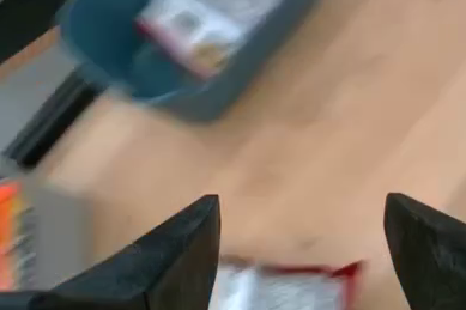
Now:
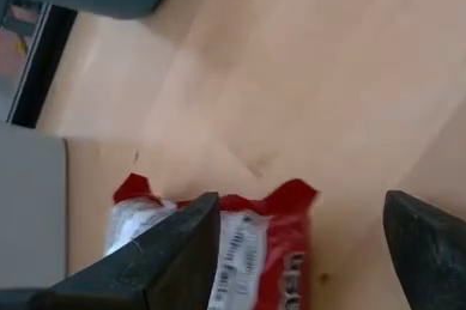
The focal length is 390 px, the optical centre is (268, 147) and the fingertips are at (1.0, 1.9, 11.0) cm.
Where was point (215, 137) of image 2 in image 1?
[272, 221]
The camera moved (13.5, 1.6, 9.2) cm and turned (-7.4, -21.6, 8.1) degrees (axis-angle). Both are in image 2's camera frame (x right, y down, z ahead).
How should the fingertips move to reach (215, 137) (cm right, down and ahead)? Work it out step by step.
In image 1: (272, 221)
Lens distortion: small
Without the rotation = (272, 221) rotated by (7.4, 21.6, -8.1) degrees = (433, 161)
Disparity in x = 433 - 215 = 218 px
Pixels from centre = 433 - 268 = 165 px
Depth = (focal length × move right - pixels from centre × move ahead) / disparity = (390 × 13.5 - 165 × 9.2) / 218 = (5265 - 1518) / 218 = 3747 / 218 = 17.2 cm
Right of the camera = (x - centre x) × depth / focal length = (215 - 268) × 17.2 / 390 = -2.3 cm
Down from the camera = (y - centre y) × depth / focal length = (137 - 147) × 17.2 / 390 = -0.4 cm
From the fingertips = (right, down, depth) - fingertips = (-2.3, -0.4, 17.2) - (1.0, 1.9, 11.0) = (-3.3, -2.3, 6.2) cm
Would the fingertips close on that exact spot? no
